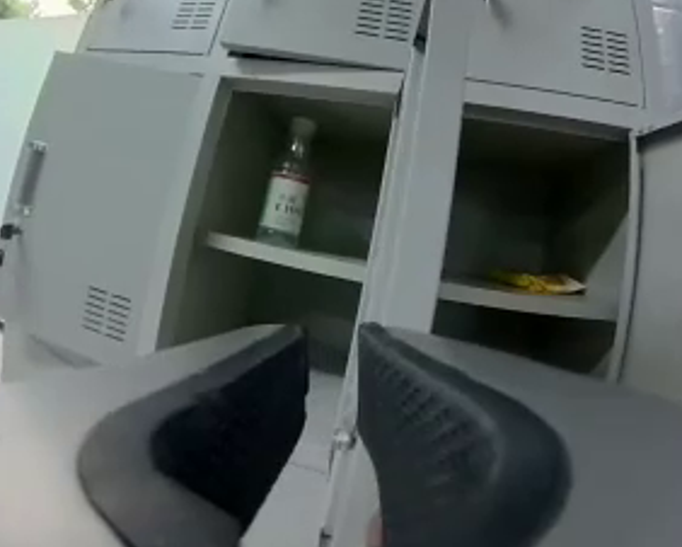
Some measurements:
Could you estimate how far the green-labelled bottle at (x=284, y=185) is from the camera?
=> 21.0 inches
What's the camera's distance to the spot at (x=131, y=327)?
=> 18.5 inches
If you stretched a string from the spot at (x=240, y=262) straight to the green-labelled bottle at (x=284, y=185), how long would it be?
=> 6.3 inches
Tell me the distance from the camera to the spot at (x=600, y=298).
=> 20.1 inches
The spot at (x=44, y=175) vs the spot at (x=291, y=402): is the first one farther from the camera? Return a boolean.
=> True
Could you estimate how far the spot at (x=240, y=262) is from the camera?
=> 24.1 inches
